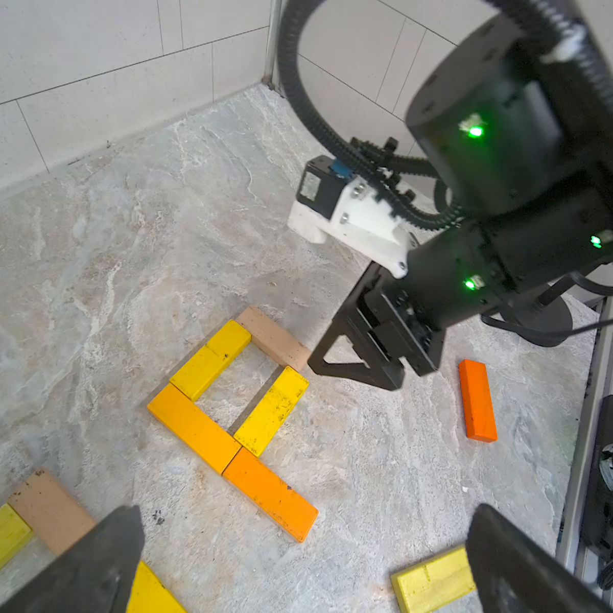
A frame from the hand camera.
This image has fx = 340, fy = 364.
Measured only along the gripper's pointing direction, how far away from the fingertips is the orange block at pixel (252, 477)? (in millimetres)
147 millimetres more.
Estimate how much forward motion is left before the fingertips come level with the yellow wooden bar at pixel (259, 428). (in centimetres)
18.2 centimetres more.
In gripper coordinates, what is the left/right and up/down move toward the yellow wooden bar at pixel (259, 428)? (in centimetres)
Shift 4.2 centimetres to the left and 14.2 centimetres down.
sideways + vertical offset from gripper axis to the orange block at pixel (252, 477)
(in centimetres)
In gripper coordinates, pointing the fingers straight at the orange block at pixel (252, 477) calls for a shift of 4.5 centimetres to the left and 16.3 centimetres down.
